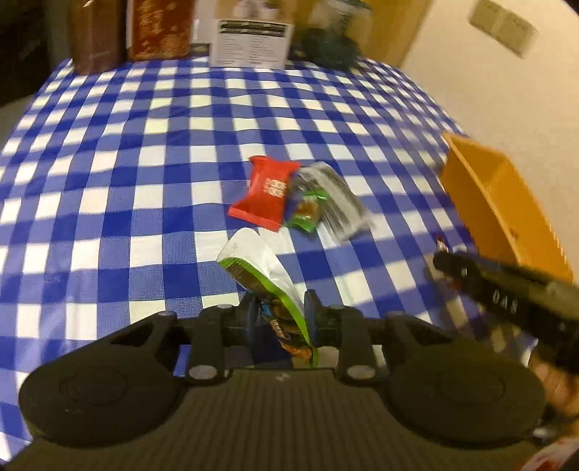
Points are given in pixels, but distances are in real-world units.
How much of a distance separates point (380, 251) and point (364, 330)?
184 mm

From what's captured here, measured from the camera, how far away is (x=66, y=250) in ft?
0.575

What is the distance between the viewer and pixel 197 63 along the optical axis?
15.71 inches

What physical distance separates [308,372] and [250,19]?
1.539ft

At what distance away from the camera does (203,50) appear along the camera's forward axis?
43.5 centimetres

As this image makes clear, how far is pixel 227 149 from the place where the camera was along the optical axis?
0.286 meters

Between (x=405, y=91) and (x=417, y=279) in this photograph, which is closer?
(x=417, y=279)

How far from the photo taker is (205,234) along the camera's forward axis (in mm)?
221

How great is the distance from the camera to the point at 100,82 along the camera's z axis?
31.7 cm

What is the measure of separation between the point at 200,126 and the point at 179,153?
0.054 meters

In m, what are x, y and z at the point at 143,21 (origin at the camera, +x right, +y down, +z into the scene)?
(-0.230, -0.346, 0.304)

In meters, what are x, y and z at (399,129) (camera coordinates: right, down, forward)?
(0.199, -0.168, 0.406)

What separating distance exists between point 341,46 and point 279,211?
422mm

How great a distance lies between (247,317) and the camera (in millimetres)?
101

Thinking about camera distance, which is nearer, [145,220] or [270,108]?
[145,220]

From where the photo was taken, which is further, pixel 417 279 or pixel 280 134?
pixel 280 134

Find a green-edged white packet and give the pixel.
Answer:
[261, 268]

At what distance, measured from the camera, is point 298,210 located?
0.246 meters
